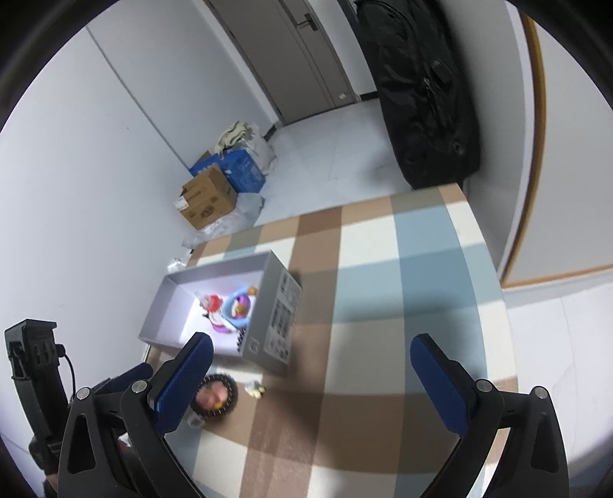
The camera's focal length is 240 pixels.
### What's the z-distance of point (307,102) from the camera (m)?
I'd estimate 1.980 metres.

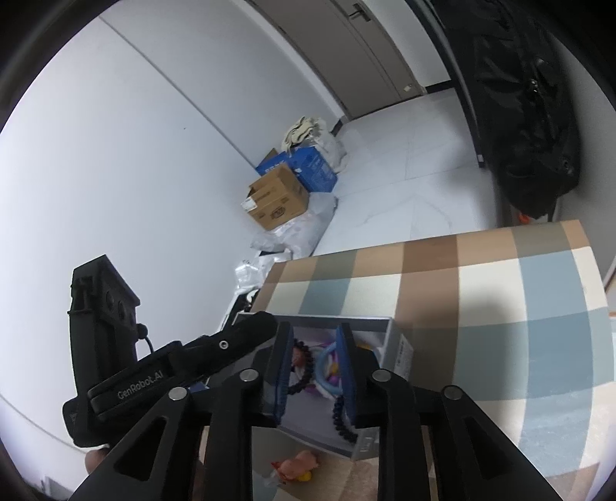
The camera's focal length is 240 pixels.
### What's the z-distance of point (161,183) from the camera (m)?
I'd estimate 0.849 metres.

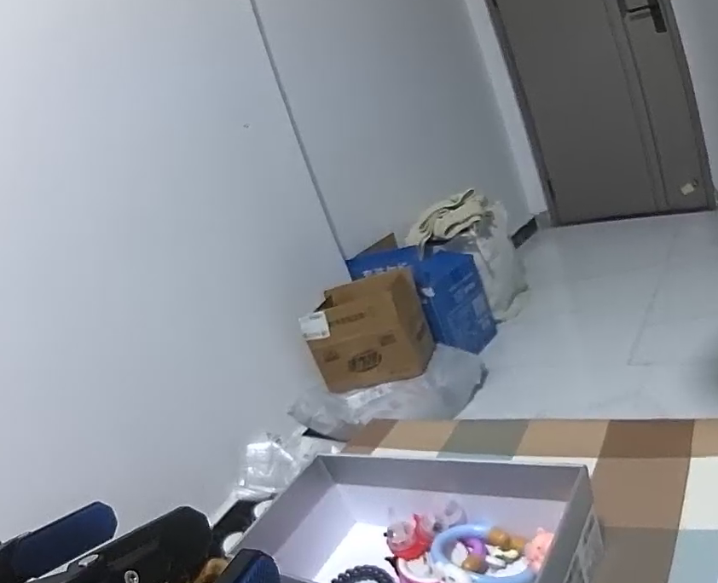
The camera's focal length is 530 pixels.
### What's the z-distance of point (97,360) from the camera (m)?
I'd estimate 0.974 metres.

